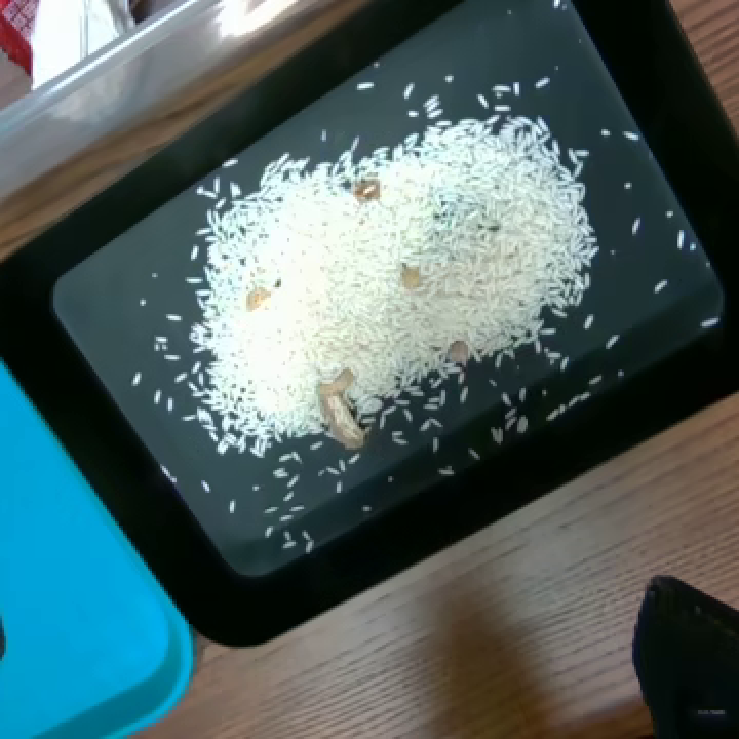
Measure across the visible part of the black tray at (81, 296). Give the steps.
True size ≈ 27.6 cm
Opposite edges: (73, 455), (718, 107)
Apparent size = √((718 − 73)² + (455 − 107)²) = 733 px
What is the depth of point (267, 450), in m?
0.303
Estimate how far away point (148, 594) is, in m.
0.323
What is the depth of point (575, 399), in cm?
29.0
